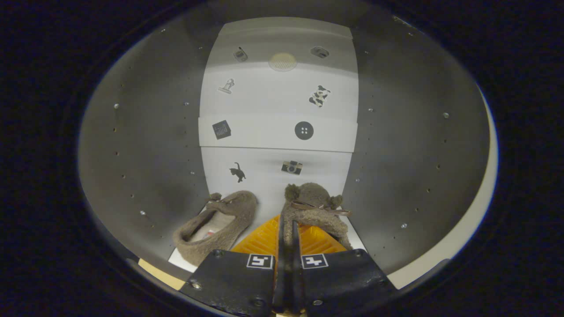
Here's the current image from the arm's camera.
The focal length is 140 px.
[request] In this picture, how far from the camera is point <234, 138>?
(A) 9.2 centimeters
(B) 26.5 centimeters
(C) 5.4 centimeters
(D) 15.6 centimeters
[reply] B
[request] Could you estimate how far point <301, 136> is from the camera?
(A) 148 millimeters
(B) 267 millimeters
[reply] B
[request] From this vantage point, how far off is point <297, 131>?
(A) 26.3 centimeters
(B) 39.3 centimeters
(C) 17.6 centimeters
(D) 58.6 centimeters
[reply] A
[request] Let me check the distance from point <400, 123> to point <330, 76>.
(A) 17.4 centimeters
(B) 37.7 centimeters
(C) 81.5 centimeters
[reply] A
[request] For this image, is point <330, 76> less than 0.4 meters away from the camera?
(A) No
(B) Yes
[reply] B
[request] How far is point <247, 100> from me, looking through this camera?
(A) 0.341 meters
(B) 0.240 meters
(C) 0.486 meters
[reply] B
